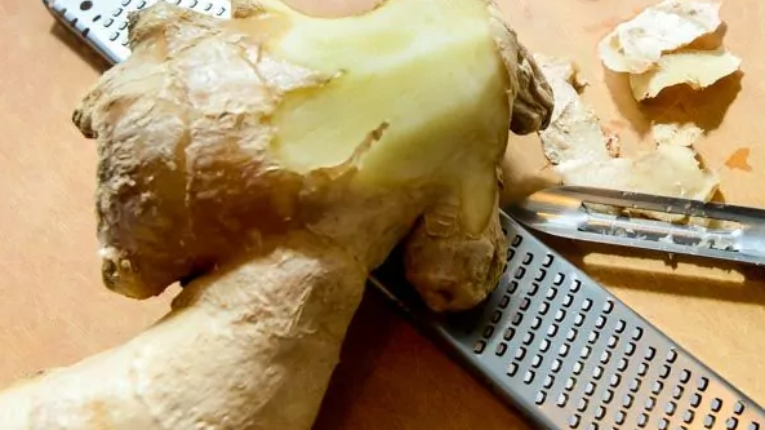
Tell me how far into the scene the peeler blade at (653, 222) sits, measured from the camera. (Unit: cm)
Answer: 37.5
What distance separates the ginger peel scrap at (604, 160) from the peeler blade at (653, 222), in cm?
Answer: 2.2
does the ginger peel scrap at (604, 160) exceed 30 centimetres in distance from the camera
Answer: yes
